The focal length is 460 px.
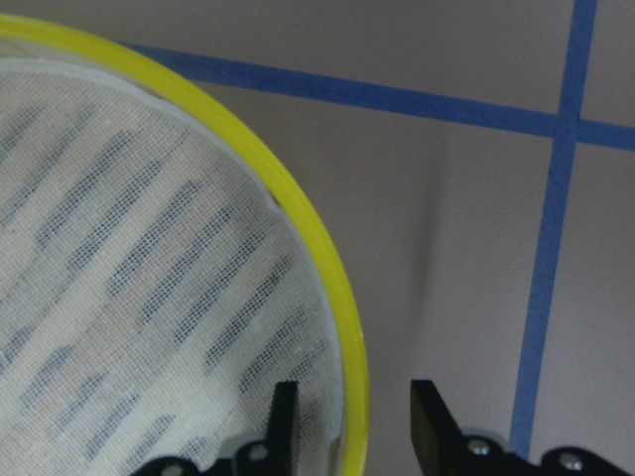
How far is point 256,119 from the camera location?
18.1cm

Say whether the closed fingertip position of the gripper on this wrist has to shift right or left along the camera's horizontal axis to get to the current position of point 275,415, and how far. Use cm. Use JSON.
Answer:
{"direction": "left", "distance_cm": 2.5}

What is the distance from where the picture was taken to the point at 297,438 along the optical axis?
0.445ft

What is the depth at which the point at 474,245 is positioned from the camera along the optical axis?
7.52 inches

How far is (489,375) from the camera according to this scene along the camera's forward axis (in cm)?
19.5

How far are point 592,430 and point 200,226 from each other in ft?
0.618

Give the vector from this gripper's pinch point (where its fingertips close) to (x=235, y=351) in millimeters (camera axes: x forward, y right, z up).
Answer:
(0, -41, 19)

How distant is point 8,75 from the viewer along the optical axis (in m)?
0.141

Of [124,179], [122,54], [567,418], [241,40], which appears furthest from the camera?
[567,418]

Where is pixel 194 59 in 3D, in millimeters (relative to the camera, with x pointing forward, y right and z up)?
(177, -50, 68)

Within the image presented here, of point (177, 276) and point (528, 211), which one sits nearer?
point (177, 276)

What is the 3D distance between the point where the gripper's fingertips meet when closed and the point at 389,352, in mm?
37

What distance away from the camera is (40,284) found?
0.499ft

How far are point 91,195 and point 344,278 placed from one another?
8.9 cm

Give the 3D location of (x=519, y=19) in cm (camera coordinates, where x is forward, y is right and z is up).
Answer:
(18.7, 8.0, 8.8)

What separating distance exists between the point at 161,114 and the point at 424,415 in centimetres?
12.4

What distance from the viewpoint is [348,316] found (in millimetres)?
135

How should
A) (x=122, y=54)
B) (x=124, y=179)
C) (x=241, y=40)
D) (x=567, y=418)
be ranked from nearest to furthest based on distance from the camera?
(x=122, y=54), (x=124, y=179), (x=241, y=40), (x=567, y=418)

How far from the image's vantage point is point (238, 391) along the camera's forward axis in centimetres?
16.0

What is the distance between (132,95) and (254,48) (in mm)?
55

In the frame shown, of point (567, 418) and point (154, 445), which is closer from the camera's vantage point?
point (154, 445)

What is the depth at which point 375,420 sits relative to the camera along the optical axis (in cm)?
19.2

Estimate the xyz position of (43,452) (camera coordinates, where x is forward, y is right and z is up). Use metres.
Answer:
(0.157, -0.097, -0.075)

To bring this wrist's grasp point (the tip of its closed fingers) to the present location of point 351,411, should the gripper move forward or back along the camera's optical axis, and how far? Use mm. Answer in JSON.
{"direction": "back", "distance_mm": 24}

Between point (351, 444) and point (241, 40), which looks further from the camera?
point (241, 40)

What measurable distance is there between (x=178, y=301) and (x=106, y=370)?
33 millimetres

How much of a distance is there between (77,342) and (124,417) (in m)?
0.030
